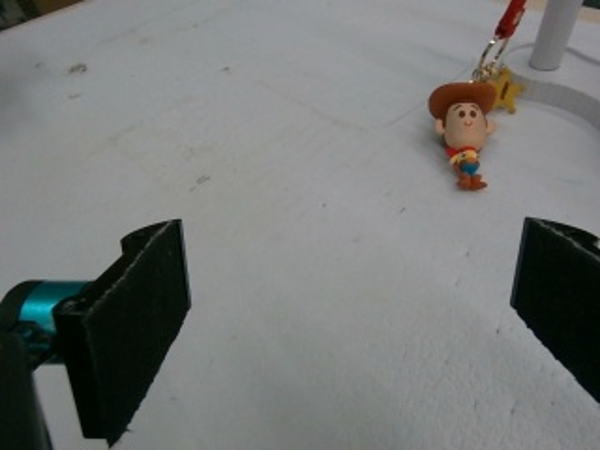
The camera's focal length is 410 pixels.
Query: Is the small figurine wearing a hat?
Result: Yes, a brown one.
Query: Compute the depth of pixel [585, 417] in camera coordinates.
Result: 0.149 m
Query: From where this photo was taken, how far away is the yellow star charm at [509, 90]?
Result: 0.267 m
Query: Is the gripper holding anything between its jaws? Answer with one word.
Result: No
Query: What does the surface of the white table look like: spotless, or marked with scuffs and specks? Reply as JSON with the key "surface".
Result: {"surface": "marked with scuffs and specks"}
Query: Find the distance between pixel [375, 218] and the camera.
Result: 0.225 m
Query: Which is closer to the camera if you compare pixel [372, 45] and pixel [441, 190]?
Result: pixel [441, 190]
